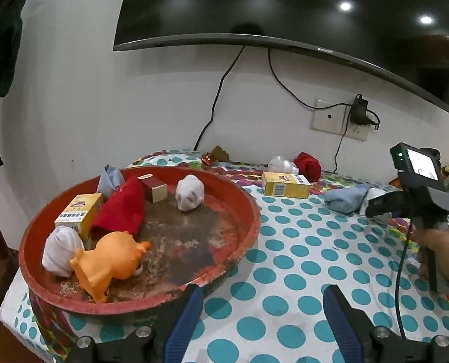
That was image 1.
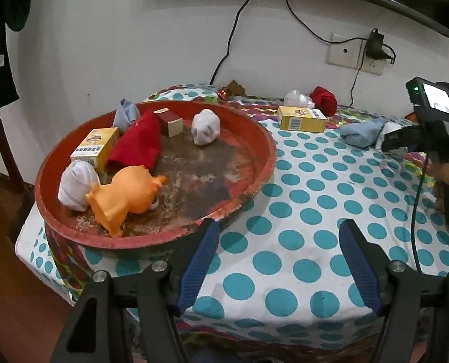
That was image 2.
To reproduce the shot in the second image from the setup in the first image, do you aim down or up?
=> Down.
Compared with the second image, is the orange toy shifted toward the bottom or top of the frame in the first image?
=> Bottom.
